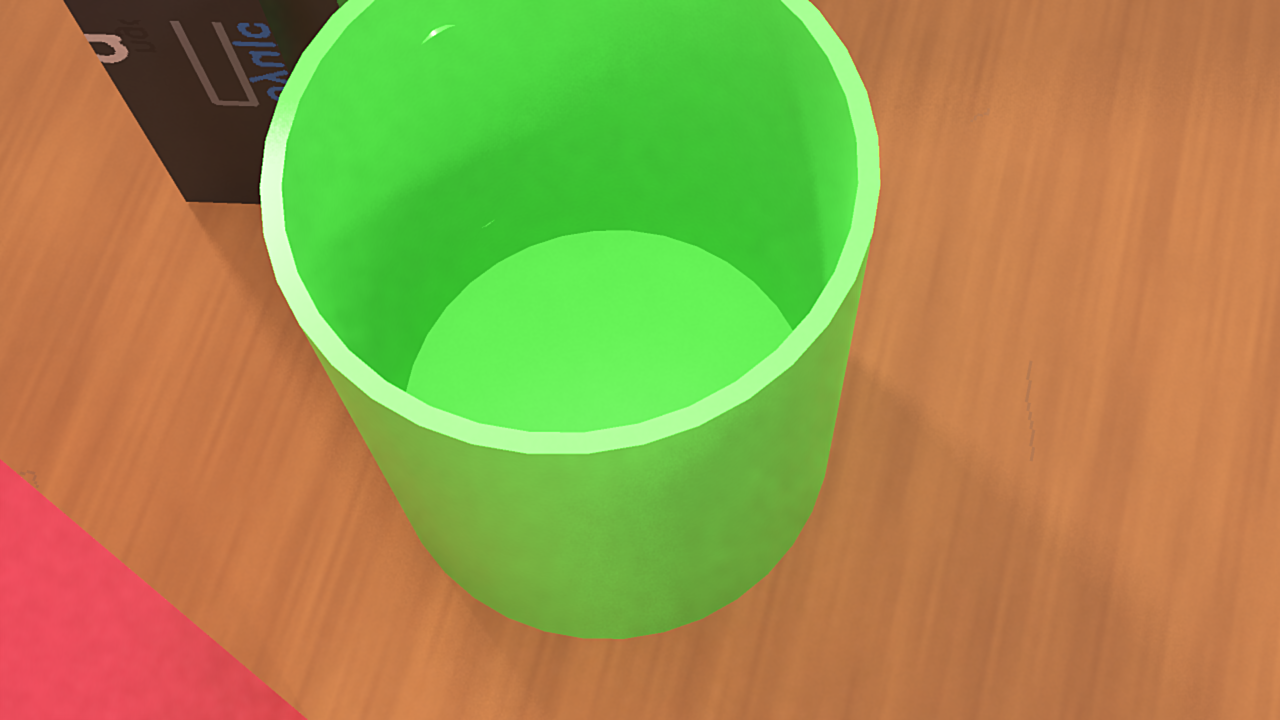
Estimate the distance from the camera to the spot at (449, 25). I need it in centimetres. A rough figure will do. 26
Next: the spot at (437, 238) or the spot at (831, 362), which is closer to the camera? spot at (831, 362)
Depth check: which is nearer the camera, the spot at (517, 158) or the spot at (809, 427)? spot at (809, 427)
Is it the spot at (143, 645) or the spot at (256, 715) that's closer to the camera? spot at (143, 645)
